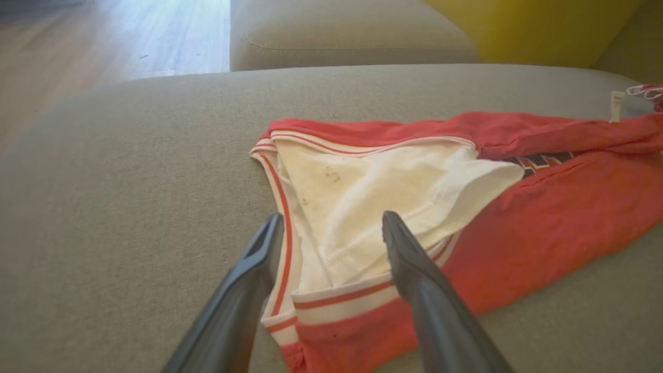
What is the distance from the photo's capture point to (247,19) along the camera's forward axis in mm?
564

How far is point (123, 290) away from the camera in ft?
0.477

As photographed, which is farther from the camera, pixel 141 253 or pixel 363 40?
pixel 363 40

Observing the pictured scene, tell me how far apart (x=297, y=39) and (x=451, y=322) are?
0.551 meters

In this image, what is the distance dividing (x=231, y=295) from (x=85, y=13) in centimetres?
221.5

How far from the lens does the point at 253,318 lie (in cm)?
7.0

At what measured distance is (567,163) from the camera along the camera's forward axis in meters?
0.229

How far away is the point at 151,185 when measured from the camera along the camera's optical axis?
0.196 m

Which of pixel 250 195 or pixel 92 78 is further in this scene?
pixel 92 78

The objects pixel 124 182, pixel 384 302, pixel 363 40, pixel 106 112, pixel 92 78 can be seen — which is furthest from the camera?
pixel 92 78

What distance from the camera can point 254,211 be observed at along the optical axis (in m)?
0.186

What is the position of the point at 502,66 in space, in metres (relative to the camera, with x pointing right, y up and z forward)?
(0.288, 0.203, 0.430)

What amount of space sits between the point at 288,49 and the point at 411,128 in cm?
37.1

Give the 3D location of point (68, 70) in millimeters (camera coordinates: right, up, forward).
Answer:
(-1090, 482, 1020)

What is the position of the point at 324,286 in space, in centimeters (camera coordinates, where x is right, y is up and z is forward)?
(-0.4, -5.3, 13.3)

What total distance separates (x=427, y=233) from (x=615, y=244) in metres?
0.163

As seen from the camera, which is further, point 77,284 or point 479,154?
point 479,154

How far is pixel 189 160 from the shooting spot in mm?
215

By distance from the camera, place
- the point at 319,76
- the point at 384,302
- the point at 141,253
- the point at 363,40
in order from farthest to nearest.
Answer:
1. the point at 363,40
2. the point at 319,76
3. the point at 141,253
4. the point at 384,302

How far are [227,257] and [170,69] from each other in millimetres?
1213

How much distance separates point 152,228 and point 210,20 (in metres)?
1.727

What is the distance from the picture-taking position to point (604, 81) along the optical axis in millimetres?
452

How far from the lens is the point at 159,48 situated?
120.0 centimetres
